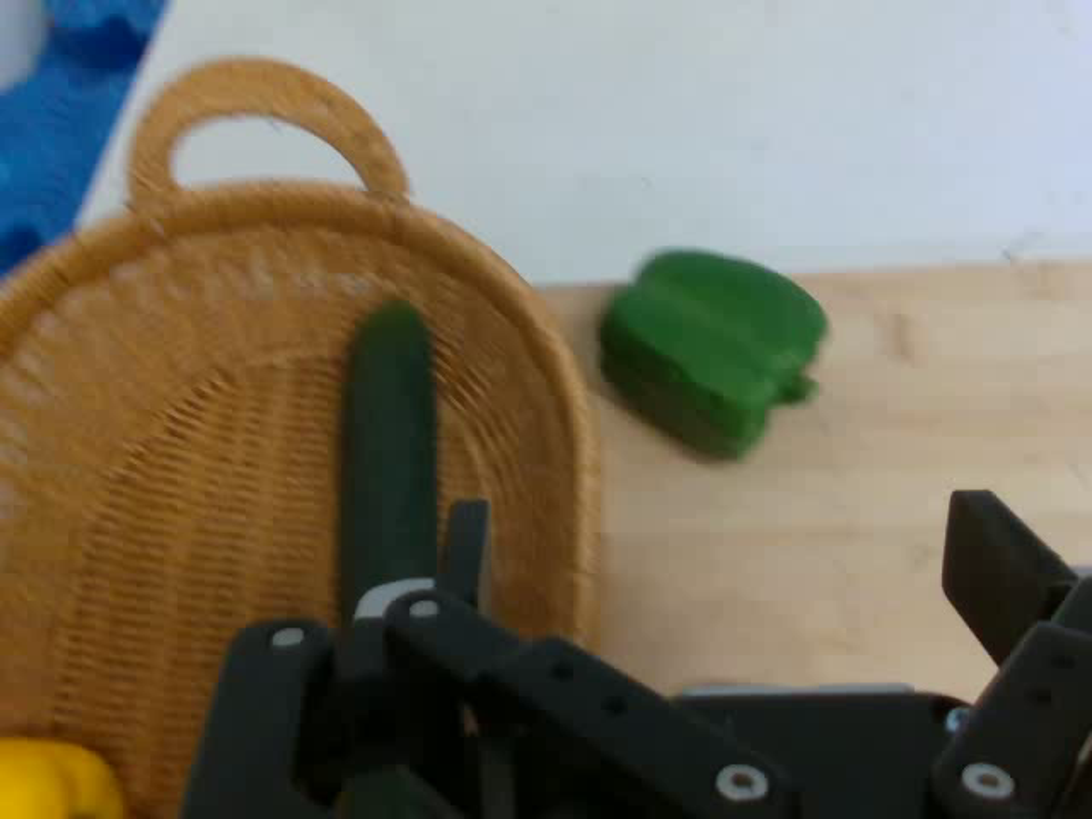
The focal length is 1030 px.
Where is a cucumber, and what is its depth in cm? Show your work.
Pixel: (388, 446)
Opposite edges: (340, 460), (435, 460)
Size in the image = 435 − 340 = 95 px
Actual size ≈ 3.7 cm
Depth = focal length × actual size / size in the image = 1030 × 3.7 / 95 = 40.1 cm
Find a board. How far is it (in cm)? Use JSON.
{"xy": [853, 512], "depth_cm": 42.3}
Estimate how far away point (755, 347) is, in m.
0.388
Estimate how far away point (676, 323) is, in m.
0.398
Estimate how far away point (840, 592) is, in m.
0.412
